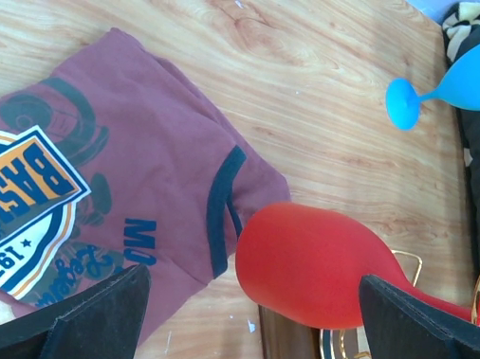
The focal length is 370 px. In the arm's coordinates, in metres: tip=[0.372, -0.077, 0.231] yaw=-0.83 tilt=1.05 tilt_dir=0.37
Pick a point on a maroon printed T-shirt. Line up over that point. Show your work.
Maroon printed T-shirt: pixel (105, 168)
Spot straight below the gripper: (127, 262)
Gap right in the image ≈ -0.027 m
Gap up in the image ≈ 0.077 m
Image right, in the arm's axes = (cos(yaw), sin(yaw)) = (cos(-0.83), sin(-0.83)) = (0.675, -0.738)
Image up, in the arm's axes = (-sin(yaw), cos(yaw)) = (0.738, 0.675)
Move = gap right * image right + gap up * image up = -0.027 * (0.675, -0.738) + 0.077 * (0.738, 0.675) = (0.039, 0.072) m
Goal = tip + move = (0.372, -0.077) + (0.039, 0.072) = (0.411, -0.005) m
Distance to move = sqrt(0.039^2 + 0.072^2) = 0.082 m
Already lined up (within 0.02 m)? 0.082 >= 0.02, so no
